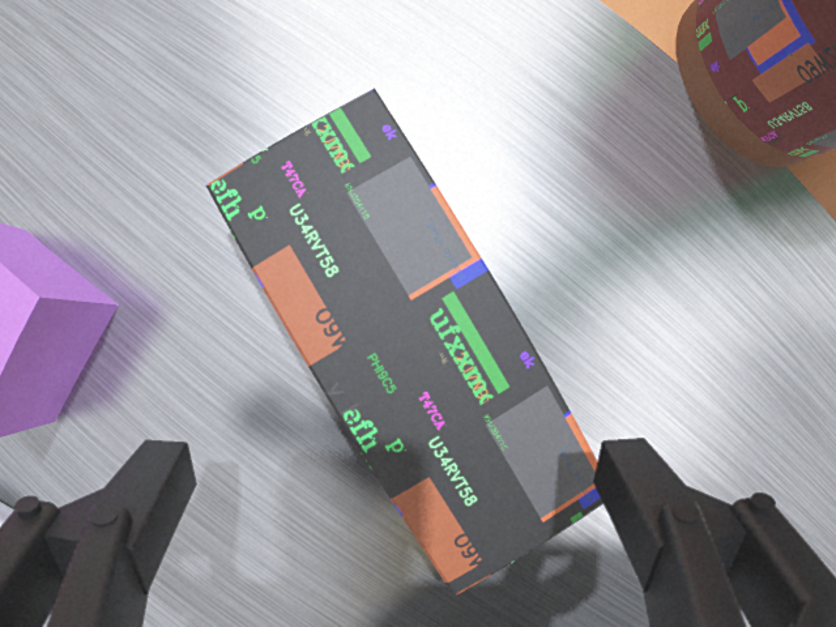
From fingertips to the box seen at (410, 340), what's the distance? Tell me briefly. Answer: Looks like 33 mm.
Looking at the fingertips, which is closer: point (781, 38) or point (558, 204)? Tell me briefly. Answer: Point (558, 204) is nearest.
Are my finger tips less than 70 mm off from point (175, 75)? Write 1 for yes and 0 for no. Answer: 0
